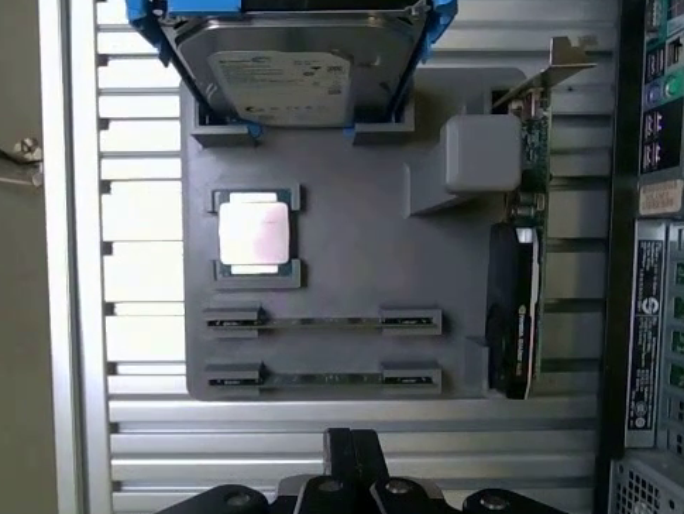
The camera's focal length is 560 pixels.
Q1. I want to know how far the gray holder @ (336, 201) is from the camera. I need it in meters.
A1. Close to 0.354 m.

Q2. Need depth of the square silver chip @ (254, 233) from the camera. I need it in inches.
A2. 13.3 in, roughly.

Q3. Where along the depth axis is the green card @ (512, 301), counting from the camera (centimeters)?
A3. Depth: 28.9 cm.

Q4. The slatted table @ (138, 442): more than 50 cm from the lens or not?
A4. nope

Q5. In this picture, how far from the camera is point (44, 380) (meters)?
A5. 1.239 m or so.

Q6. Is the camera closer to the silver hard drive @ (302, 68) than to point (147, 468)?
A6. yep

